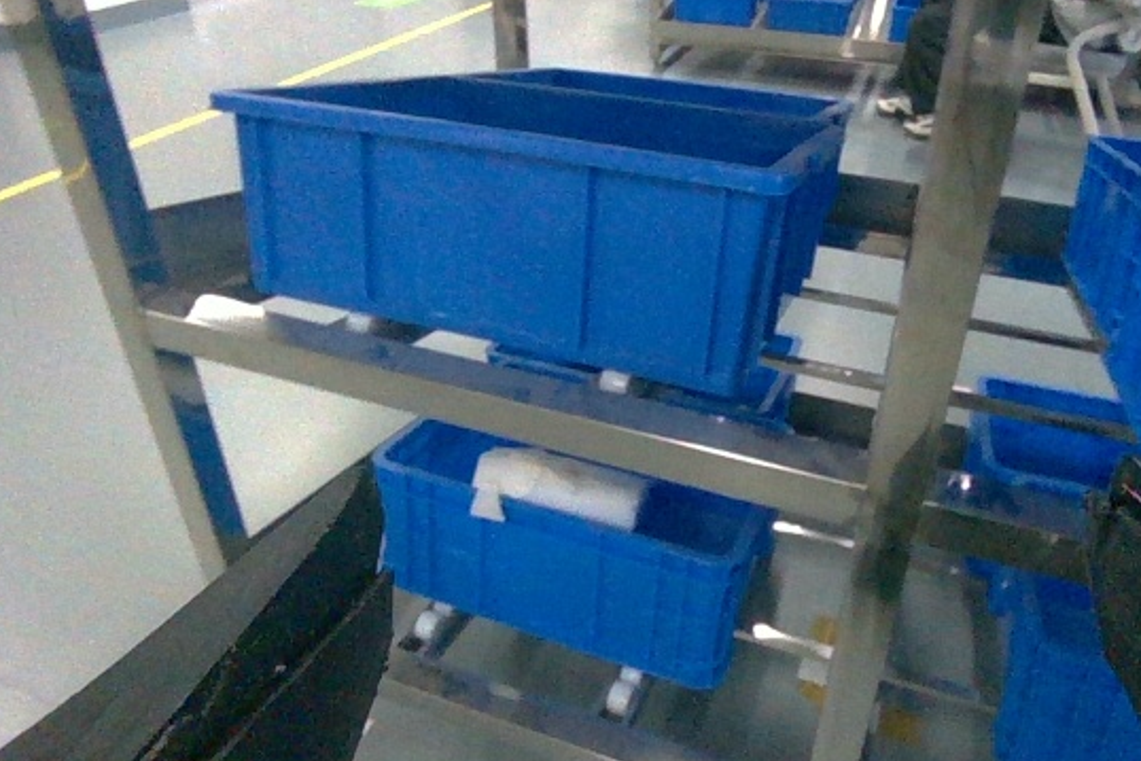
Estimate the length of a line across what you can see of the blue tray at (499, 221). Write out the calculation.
Real size ≈ 45.3 cm
Edge pixels: (247, 188), (792, 261)
Size in pixels = √((792 - 247)² + (261 - 188)²) = 550 px
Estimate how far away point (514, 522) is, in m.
0.892
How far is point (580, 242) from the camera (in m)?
0.624
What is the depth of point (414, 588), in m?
0.958
